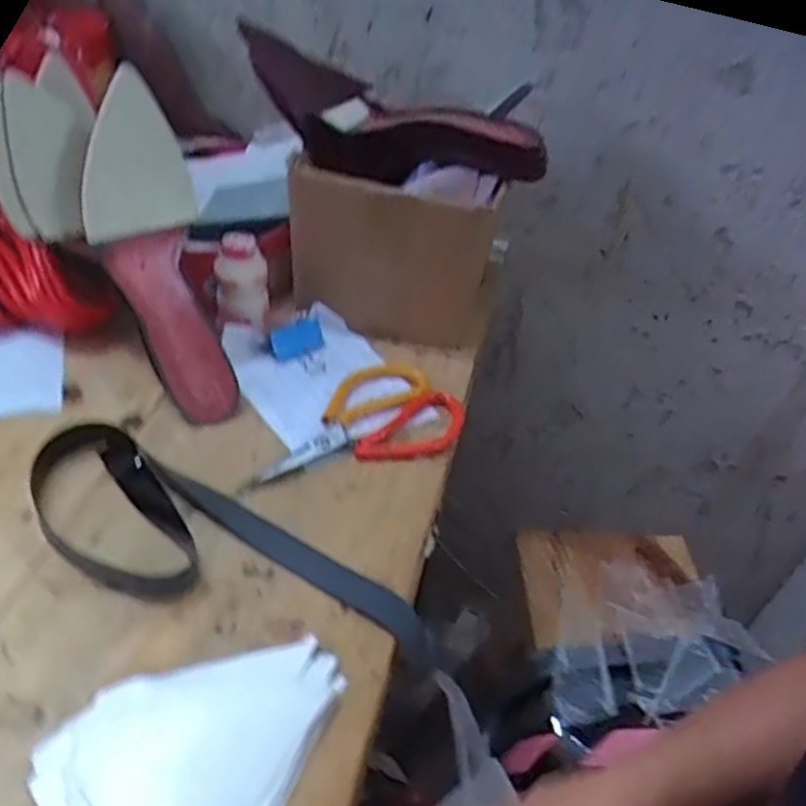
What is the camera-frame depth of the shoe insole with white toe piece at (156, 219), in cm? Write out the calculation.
Edges: (119, 65), (197, 424)
Real size parallel to the image plane ≈ 29.7 cm
Size in the image = √((197 - 119)² + (424 - 65)²) = 367 px
Focal length ≈ 720 px
Depth = focal length × real size / size in the image = 720 × 29.7 / 367 = 58.3 cm
